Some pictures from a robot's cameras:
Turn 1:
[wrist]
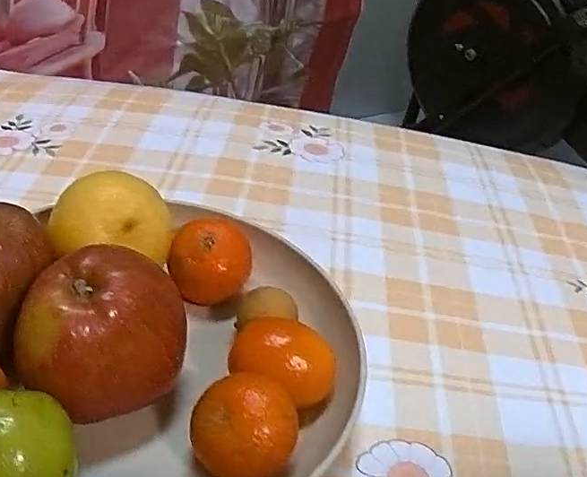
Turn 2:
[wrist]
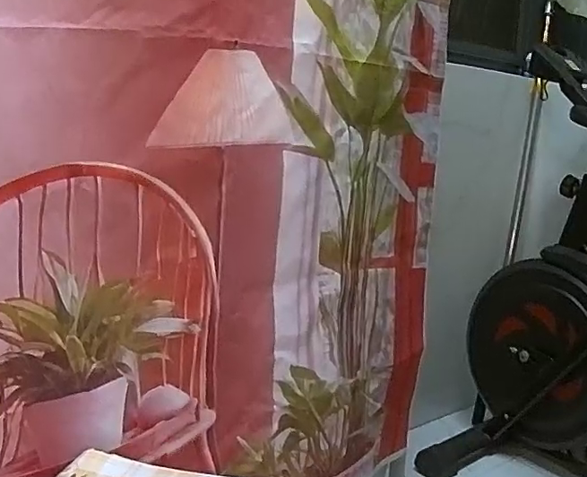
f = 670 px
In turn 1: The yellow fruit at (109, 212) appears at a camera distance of two hundred seventy millimetres.
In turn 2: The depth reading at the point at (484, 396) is one thousand six hundred ninety-two millimetres.
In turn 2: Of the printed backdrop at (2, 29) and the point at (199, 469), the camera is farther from the point at (199, 469).
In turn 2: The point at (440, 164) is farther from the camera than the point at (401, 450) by four hundred two millimetres.
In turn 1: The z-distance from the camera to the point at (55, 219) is two hundred seventy-five millimetres.
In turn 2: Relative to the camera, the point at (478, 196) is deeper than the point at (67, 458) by one thousand fifty-five millimetres.
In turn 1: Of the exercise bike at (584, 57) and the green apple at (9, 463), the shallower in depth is the green apple.
